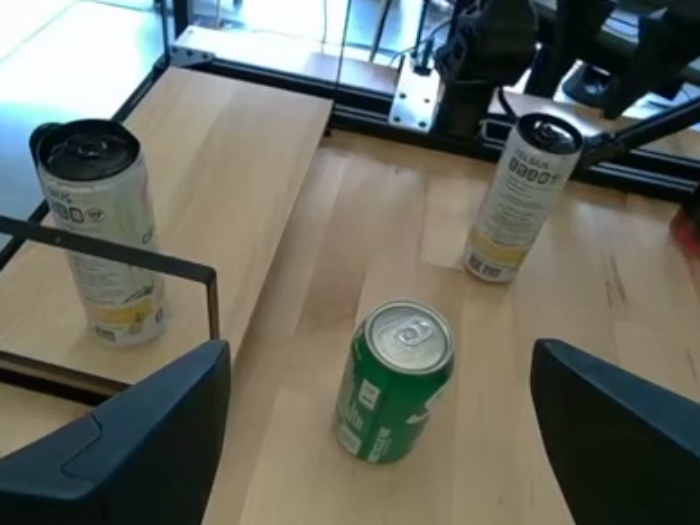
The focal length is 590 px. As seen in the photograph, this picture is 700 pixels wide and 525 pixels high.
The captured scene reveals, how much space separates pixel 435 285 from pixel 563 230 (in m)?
0.181

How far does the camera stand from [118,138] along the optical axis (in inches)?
12.64

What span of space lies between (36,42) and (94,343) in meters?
2.475

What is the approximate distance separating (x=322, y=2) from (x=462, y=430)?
298.4 cm

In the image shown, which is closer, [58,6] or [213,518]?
[213,518]

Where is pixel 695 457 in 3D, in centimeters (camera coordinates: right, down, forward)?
(3.8, 2.1, 6.6)

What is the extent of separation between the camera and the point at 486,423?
0.465 meters

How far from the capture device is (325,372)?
0.473 meters

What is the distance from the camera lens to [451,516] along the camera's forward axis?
1.342 feet

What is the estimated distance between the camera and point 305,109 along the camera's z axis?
64.7 cm

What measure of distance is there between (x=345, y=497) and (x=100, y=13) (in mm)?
2820

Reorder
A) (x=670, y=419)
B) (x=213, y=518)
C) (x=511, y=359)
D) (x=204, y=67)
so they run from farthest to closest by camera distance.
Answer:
(x=204, y=67) → (x=511, y=359) → (x=213, y=518) → (x=670, y=419)

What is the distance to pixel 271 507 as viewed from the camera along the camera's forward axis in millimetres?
394

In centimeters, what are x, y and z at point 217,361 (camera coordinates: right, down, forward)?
(-2.2, 1.6, 9.4)

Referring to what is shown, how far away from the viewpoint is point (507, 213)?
0.501 meters

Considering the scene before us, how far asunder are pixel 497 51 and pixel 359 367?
0.396 m

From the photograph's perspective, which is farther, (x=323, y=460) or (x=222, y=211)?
(x=222, y=211)

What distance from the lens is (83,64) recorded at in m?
2.320

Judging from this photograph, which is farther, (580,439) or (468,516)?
(468,516)

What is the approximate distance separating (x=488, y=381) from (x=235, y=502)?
0.741 feet

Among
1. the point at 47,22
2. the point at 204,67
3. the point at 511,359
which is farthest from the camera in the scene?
the point at 47,22

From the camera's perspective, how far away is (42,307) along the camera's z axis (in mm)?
419

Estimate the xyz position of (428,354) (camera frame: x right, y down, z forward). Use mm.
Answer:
(46, 55, 349)
